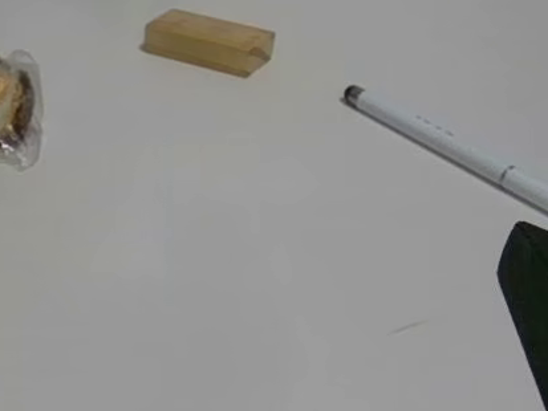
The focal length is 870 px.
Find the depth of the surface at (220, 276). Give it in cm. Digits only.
34.1
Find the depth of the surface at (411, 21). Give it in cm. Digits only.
58.5
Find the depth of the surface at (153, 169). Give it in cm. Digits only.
40.4
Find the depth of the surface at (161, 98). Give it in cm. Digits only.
46.5
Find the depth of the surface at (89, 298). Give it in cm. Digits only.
32.0
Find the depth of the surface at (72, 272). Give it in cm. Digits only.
33.1
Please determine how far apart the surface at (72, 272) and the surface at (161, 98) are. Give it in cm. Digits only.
15.8
